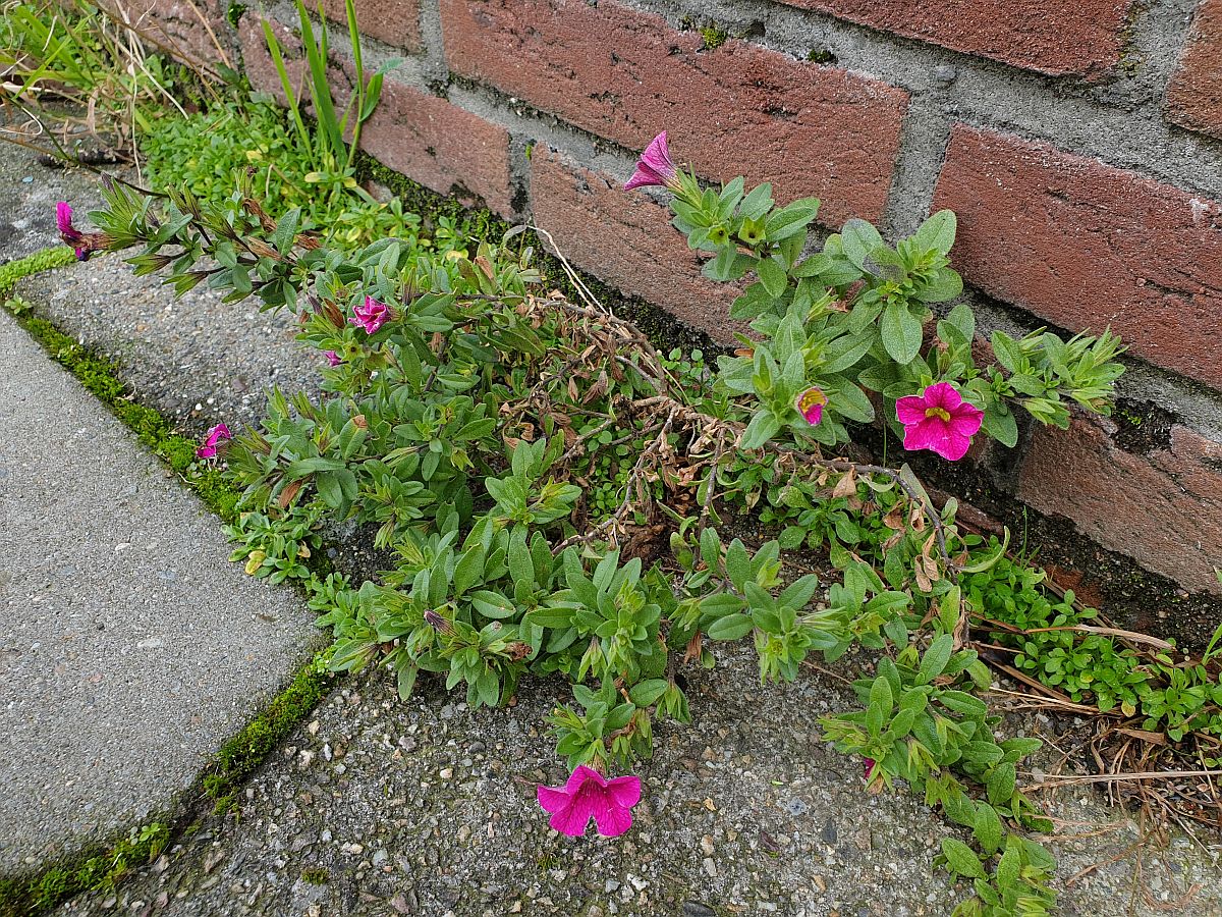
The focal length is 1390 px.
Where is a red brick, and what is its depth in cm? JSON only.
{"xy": [408, 127], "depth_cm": 69.2}
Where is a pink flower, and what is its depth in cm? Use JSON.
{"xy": [592, 802], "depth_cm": 45.3}
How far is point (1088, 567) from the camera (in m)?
0.530
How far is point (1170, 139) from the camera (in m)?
0.457
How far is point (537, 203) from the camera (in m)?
0.649
